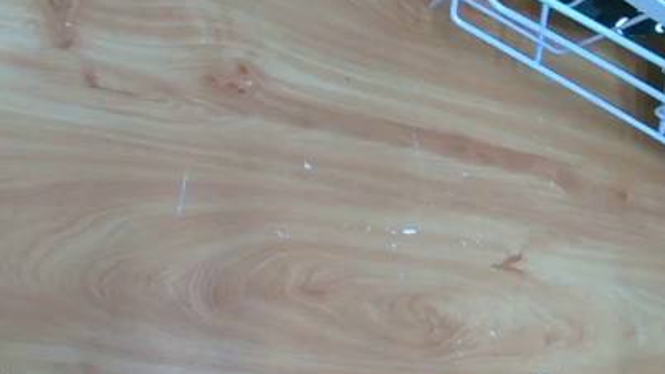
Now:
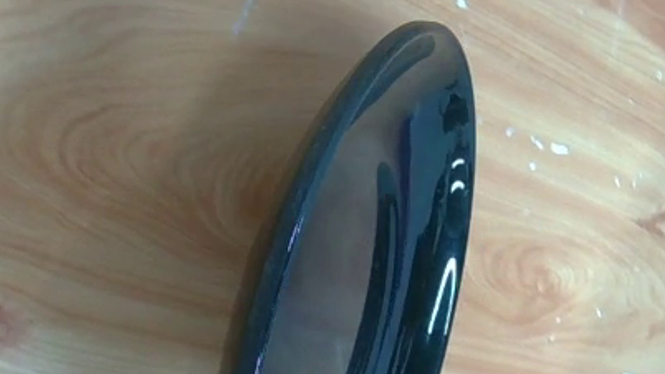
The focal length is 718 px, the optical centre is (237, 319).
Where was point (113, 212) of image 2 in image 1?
[134, 316]
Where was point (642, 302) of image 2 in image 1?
[527, 320]
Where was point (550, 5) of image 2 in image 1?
[366, 154]
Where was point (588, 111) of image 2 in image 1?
[420, 205]
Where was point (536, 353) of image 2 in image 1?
[451, 367]
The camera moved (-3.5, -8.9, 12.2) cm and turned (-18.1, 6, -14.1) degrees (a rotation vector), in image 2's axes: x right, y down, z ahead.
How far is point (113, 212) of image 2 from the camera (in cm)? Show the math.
Same point in image 1: (134, 316)
Lens distortion: small
Without the rotation = (134, 316) rotated by (18.1, -6, 14.1) degrees = (81, 43)
Disparity in y = 43 - 212 = -169 px
Pixels from centre = 43 - 319 = -276 px
Depth = (focal length * move down - pixels from centre * move ahead) / disparity = (718 * (-8.9) - (-276) * 12.2) / (-169) = (-6390.2 - (-3367.2)) / (-169) = -3023 / (-169) = 17.9 cm
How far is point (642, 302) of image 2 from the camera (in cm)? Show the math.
Same point in image 1: (527, 320)
Lens distortion: small
Without the rotation = (527, 320) rotated by (18.1, -6, 14.1) degrees = (470, 155)
Disparity in x = 470 - 642 = -172 px
Pixels from centre = 470 - 237 = 233 px
Depth = (focal length * move right - pixels from centre * move ahead) / disparity = (718 * (-3.5) - 233 * 12.2) / (-172) = (-2513 - 2842.6) / (-172) = -5355.6 / (-172) = 31.1 cm
